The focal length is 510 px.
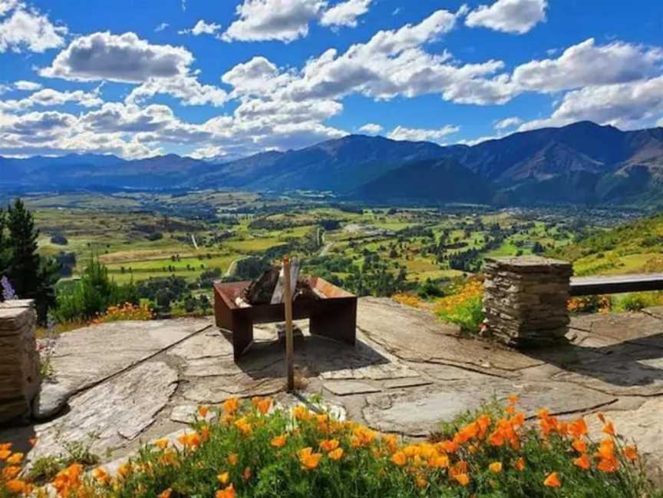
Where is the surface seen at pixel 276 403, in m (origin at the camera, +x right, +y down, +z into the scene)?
(-0.46, 1.29, 4.30)

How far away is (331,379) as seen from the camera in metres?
5.15

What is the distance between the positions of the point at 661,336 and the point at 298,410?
19.1 ft

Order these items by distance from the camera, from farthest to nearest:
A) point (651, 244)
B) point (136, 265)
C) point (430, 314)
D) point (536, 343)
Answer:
point (136, 265), point (651, 244), point (430, 314), point (536, 343)

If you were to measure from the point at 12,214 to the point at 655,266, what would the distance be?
27.8m

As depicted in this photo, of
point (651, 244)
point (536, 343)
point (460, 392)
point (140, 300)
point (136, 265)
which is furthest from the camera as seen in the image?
point (136, 265)

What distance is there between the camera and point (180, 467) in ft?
8.49

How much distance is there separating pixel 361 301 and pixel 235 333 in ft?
12.8

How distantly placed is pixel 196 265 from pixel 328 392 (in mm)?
71663

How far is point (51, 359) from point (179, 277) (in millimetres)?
60196

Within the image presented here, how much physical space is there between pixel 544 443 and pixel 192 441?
1.84 m

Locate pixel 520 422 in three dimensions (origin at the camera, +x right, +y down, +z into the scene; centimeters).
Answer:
(98, 89, 266)

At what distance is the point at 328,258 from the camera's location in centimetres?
7350

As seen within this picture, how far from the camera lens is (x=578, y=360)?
5.77m

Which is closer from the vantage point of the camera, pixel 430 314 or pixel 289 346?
pixel 289 346

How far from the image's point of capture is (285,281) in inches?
194

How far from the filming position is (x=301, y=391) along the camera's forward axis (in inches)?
188

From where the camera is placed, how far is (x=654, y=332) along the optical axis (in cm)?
681

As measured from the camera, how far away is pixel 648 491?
241 centimetres

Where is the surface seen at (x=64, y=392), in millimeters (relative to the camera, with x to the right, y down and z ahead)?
(-2608, 1400, 5027)

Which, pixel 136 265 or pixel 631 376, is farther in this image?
pixel 136 265

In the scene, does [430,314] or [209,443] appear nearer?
[209,443]

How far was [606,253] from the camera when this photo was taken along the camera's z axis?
2402 cm
